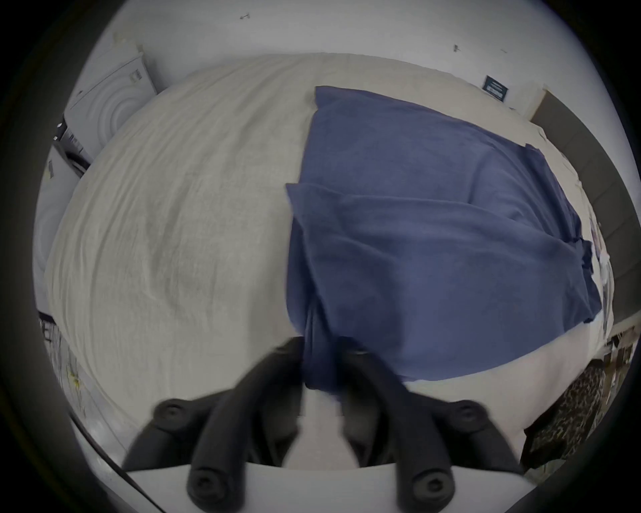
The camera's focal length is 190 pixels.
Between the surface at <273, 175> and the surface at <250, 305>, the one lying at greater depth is the surface at <273, 175>.
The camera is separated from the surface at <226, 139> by 18.4 cm.
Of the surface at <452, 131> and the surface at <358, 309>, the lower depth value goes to the surface at <358, 309>.
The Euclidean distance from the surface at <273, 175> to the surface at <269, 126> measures 9.3 cm.
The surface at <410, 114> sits 20.4 cm from the camera.
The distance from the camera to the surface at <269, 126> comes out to 18.9 cm.
